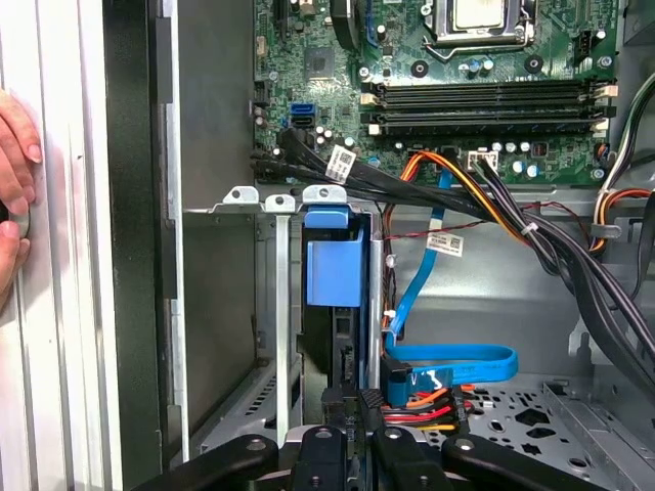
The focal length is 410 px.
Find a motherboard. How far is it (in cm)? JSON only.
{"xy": [506, 82], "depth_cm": 27.0}
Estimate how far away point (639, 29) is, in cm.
25.7
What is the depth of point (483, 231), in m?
0.30
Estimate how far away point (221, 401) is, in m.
0.25
